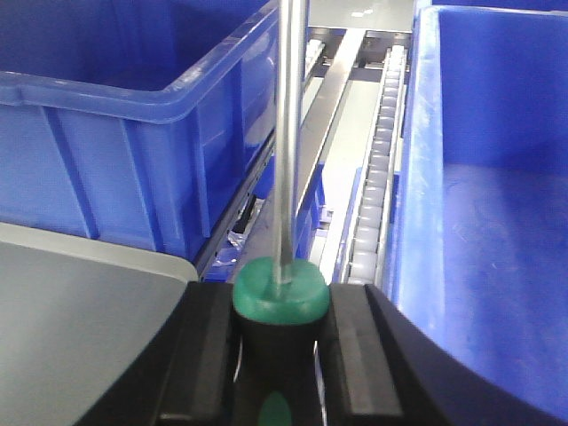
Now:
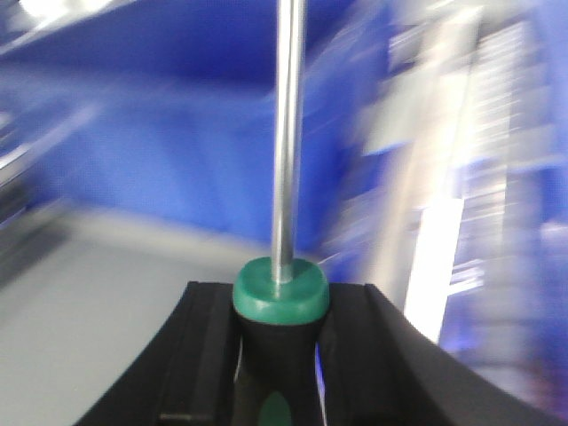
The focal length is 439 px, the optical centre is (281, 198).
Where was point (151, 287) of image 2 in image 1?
[16, 297]
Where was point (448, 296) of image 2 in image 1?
hidden
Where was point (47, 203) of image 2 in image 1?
out of view
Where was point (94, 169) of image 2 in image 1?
out of view
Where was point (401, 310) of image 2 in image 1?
hidden
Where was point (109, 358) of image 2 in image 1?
out of view
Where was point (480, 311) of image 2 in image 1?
hidden
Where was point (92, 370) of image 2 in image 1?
out of view
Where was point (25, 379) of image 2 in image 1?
out of view
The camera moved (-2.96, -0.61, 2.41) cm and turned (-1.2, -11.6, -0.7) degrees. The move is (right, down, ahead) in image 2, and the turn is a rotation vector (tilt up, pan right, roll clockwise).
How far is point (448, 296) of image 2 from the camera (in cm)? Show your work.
In image 1: hidden, so can't triangulate
Estimated depth: about 33.4 cm
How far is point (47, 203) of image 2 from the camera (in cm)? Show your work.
In image 1: out of view, so can't triangulate
Estimated depth: about 49.2 cm
